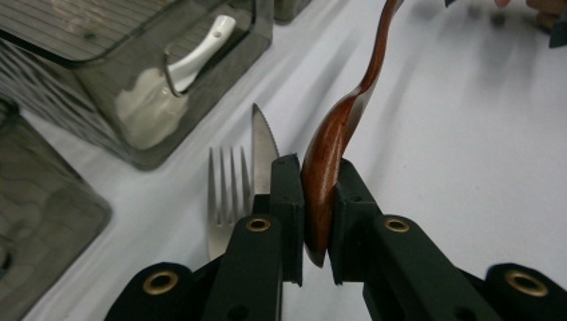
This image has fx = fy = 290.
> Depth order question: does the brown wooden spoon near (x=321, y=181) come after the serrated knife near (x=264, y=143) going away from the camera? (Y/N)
N
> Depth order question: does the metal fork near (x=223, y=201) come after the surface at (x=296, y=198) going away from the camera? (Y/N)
Y
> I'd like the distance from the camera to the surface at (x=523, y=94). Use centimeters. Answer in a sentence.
Along the camera's viewing axis, the surface at (x=523, y=94) is 22.9 cm out.
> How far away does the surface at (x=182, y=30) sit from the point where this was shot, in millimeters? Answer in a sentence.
The surface at (x=182, y=30) is at a depth of 139 mm.
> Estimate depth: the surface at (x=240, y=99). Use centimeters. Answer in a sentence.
The z-distance from the camera to the surface at (x=240, y=99) is 20.5 cm.
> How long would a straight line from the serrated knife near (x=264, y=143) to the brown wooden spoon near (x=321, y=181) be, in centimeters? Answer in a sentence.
As the crow flies, the serrated knife near (x=264, y=143) to the brown wooden spoon near (x=321, y=181) is 10.1 cm.
